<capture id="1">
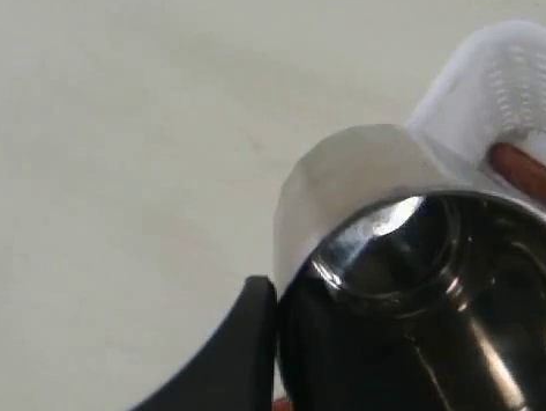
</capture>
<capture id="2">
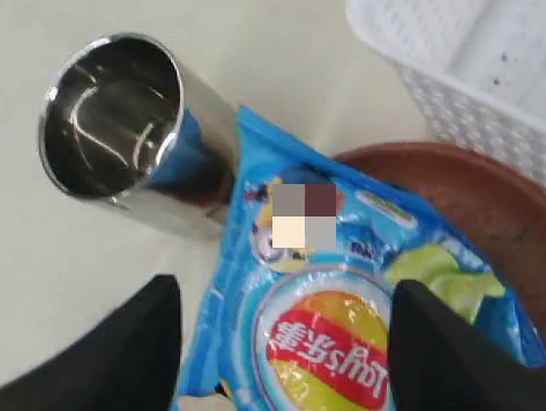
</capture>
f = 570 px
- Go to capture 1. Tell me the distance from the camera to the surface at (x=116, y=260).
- I'd say 35.2 cm.
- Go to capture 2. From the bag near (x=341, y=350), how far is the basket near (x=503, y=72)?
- roughly 14.4 cm
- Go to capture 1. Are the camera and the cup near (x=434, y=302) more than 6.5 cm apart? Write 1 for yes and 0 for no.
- 1
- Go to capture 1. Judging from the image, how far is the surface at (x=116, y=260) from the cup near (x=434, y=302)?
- ~23.8 cm
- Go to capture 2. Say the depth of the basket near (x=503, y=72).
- Somewhere near 24.6 cm.
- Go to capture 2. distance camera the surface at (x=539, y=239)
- I'd estimate 21.3 cm.
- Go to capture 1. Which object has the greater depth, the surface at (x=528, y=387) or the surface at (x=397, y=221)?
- That's the surface at (x=397, y=221).
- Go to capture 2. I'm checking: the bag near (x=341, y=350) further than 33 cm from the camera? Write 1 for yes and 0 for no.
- 0
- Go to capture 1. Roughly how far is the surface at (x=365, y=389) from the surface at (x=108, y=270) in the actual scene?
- Just about 30.0 cm.
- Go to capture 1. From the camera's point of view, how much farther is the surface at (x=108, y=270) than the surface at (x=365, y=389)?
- 27.8 cm more distance.
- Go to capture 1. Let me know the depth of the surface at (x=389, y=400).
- Estimated at 7.4 cm.
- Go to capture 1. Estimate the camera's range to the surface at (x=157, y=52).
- I'd say 36.5 cm.
